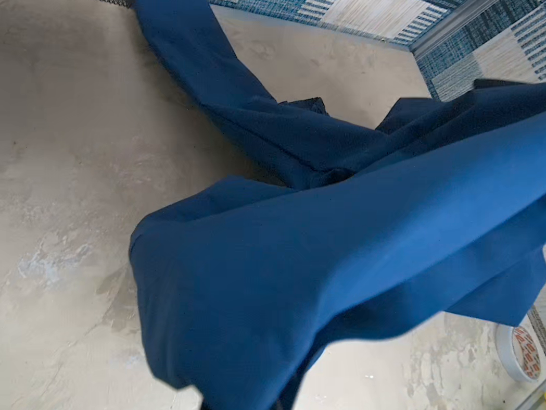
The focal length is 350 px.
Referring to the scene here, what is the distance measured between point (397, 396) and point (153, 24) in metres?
0.598

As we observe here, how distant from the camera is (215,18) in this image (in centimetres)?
52.8

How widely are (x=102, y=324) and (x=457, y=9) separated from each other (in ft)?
3.178

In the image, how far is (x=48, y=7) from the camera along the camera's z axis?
15.93 inches

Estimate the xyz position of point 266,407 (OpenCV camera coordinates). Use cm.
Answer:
(-0.2, 3.8, 7.6)

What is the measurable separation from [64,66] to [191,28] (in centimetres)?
18.8

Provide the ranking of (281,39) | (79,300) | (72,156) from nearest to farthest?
(79,300), (72,156), (281,39)

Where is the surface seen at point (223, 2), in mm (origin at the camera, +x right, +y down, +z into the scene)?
(-93, -346, 600)

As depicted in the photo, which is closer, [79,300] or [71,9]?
[79,300]

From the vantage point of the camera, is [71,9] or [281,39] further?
[281,39]

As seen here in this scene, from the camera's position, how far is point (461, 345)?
65.3 cm

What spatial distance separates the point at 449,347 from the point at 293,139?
0.457 metres

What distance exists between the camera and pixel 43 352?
320 millimetres

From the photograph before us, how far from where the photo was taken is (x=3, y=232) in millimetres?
322

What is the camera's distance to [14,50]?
0.368 m

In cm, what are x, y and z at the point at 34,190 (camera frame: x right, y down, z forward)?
(-25.1, -1.4, 34.5)

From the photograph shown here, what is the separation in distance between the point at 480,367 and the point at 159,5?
0.758 metres

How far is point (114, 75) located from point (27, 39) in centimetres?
10.3

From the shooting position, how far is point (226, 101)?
1.530 ft

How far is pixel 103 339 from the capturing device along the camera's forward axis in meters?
0.349

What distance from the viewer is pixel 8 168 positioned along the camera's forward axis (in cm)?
33.7

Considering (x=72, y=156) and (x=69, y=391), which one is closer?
(x=69, y=391)

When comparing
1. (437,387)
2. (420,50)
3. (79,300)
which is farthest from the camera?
(420,50)
